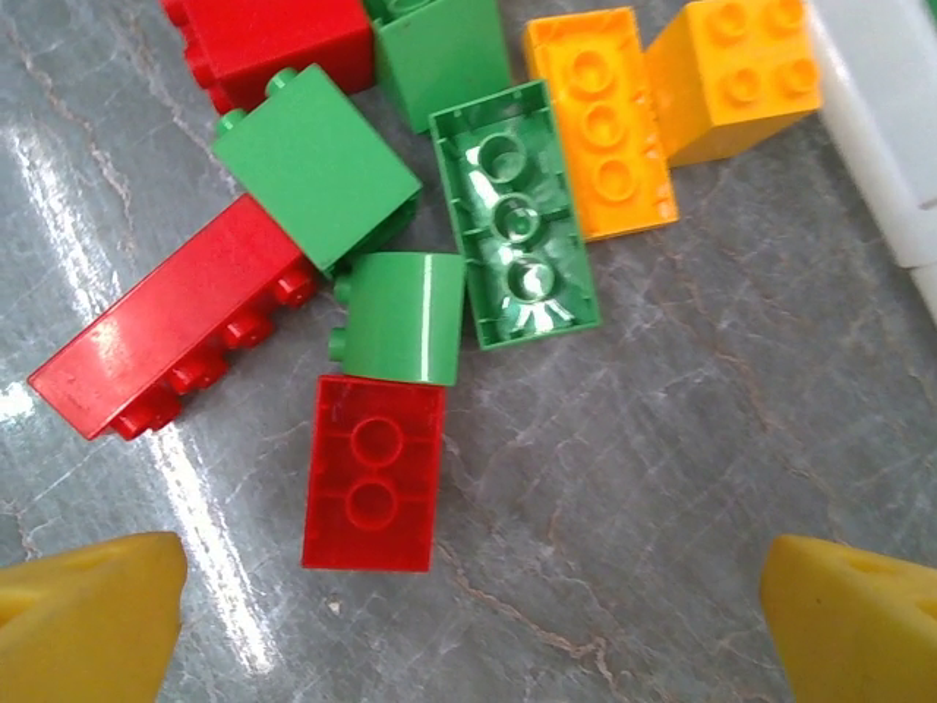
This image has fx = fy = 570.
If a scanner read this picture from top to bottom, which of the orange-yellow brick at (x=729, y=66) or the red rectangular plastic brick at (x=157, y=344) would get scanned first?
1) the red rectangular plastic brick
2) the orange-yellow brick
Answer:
2
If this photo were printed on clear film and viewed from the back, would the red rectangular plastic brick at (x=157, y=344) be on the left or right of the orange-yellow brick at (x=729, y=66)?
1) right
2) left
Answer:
1
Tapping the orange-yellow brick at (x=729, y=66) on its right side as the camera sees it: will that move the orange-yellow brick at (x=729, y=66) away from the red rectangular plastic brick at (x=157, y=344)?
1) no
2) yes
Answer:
1
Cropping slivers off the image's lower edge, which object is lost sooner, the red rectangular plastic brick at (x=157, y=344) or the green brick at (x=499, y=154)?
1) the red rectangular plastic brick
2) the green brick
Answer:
1
